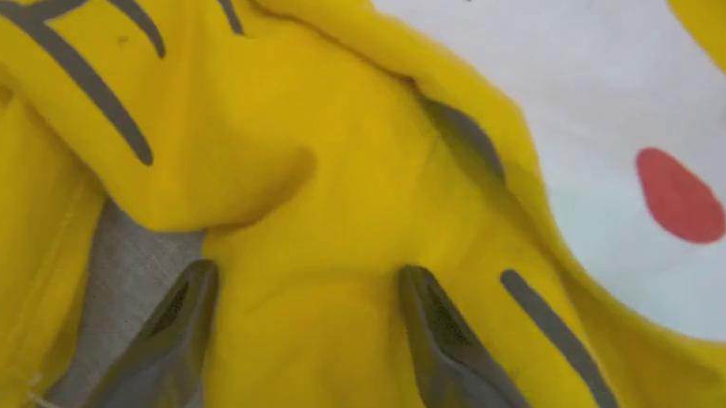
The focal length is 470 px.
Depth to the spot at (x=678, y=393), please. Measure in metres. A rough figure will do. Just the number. 0.11
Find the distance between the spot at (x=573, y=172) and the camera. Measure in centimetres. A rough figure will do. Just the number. 11
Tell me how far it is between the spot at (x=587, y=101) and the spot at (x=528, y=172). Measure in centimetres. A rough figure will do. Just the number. 3
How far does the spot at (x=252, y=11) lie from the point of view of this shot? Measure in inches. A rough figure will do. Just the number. 4
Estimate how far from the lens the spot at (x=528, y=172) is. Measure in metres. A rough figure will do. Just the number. 0.10
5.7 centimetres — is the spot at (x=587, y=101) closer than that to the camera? nope
